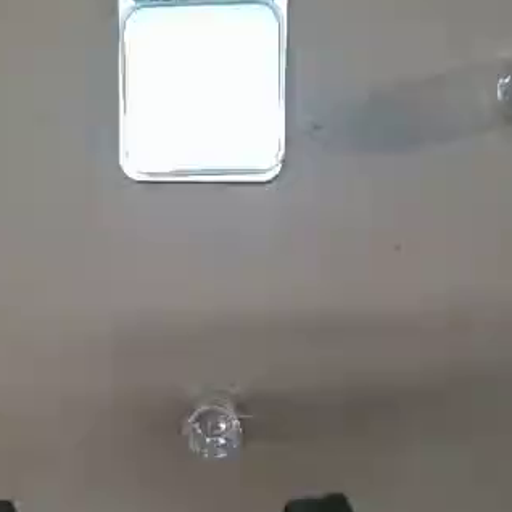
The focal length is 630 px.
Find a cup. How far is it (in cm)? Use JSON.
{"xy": [213, 429], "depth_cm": 63.4}
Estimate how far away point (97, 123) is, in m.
0.585
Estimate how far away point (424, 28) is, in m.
0.555
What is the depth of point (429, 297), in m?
0.596
